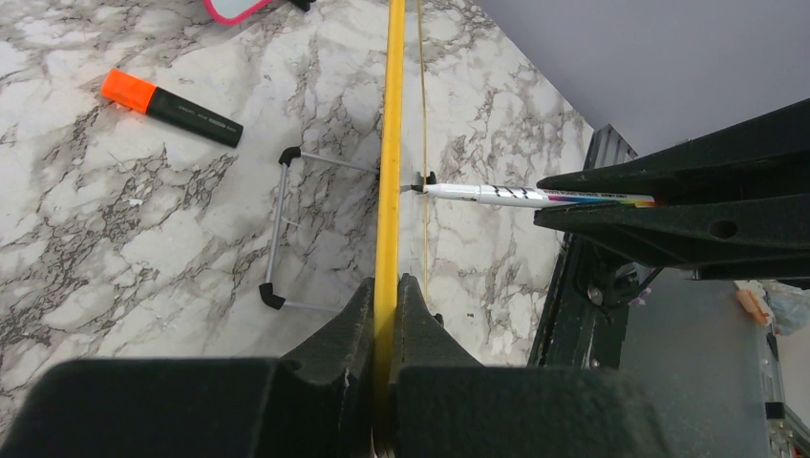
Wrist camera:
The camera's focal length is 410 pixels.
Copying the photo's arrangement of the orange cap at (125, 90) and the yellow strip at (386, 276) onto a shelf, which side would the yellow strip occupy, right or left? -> right
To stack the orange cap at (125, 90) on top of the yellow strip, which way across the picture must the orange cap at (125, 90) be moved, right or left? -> right
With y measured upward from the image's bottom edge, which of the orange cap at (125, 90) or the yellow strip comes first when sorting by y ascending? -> the yellow strip
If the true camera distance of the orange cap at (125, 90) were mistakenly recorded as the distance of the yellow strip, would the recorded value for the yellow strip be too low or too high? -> too high
